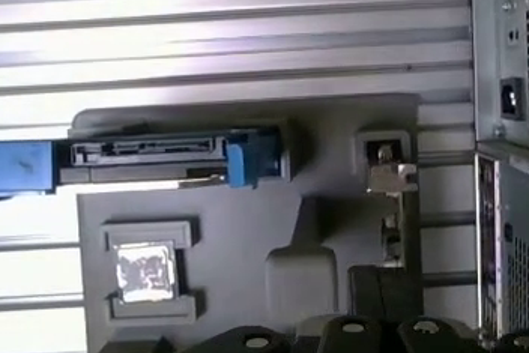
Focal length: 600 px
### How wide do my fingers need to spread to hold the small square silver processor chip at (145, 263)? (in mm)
Close to 37 millimetres.

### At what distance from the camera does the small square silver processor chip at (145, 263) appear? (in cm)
It's 36.4 centimetres away.

